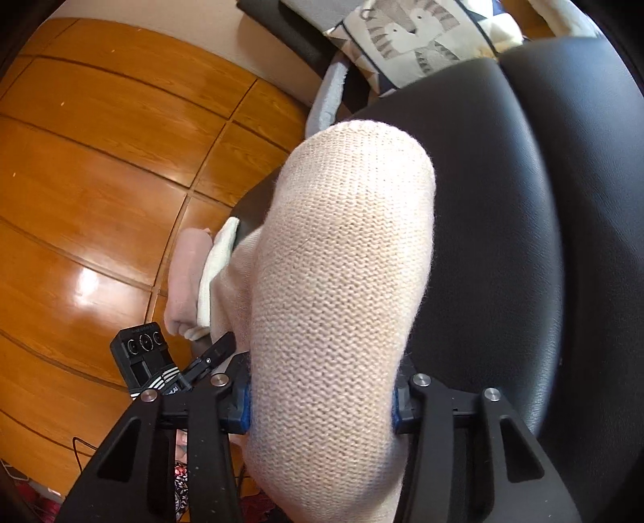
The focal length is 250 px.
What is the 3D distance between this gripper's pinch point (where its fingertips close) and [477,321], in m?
0.11

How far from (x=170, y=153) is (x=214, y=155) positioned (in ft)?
0.61

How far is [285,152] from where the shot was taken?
41.12 inches

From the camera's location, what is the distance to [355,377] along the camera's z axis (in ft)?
0.23

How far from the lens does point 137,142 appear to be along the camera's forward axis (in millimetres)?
657

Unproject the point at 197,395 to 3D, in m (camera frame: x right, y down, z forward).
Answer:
(-0.040, 0.042, 0.068)

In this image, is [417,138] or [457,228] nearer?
[457,228]

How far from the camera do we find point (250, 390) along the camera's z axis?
0.08 metres

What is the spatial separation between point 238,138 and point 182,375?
0.96 meters

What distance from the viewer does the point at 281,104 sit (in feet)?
3.37

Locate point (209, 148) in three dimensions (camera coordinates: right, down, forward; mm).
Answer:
(-424, -476, 838)

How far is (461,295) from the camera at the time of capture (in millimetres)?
161

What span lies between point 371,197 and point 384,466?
9.5 cm

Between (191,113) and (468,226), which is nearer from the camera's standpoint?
(468,226)

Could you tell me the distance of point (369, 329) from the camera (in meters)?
0.07

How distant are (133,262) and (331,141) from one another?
85.4 cm

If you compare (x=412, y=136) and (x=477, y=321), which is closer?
(x=477, y=321)

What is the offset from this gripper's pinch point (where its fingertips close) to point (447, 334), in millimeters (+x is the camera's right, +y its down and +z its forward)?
(95, 12, 32)

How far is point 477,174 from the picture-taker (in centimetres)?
17.3

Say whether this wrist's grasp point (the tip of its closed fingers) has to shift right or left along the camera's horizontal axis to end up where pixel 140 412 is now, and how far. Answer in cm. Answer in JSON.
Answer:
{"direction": "left", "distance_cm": 5.8}

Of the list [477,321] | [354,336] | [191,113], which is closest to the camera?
[354,336]

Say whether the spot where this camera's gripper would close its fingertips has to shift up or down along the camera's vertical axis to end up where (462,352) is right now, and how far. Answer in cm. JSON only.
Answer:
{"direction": "down", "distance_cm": 2.2}

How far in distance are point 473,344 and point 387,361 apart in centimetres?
11.2

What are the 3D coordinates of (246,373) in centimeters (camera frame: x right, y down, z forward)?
(-2.6, 3.9, 8.5)

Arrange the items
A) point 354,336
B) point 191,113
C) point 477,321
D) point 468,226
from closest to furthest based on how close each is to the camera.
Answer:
point 354,336
point 477,321
point 468,226
point 191,113

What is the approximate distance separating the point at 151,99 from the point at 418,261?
1140 millimetres

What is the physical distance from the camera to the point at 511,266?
5.28 inches
